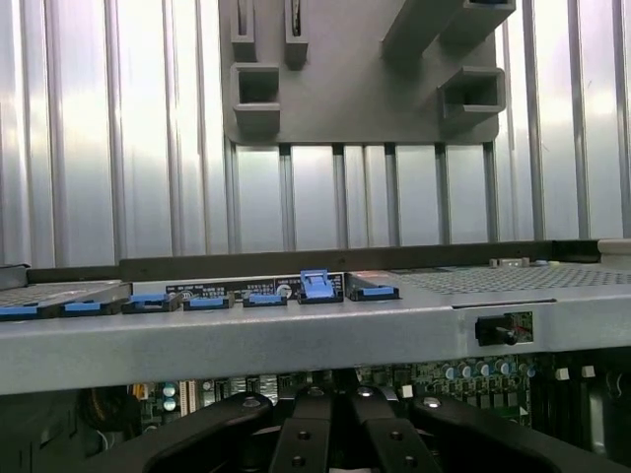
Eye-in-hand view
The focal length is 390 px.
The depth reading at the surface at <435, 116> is 0.294 m.
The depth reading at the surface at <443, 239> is 0.299 m.
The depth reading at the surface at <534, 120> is 0.310 m.
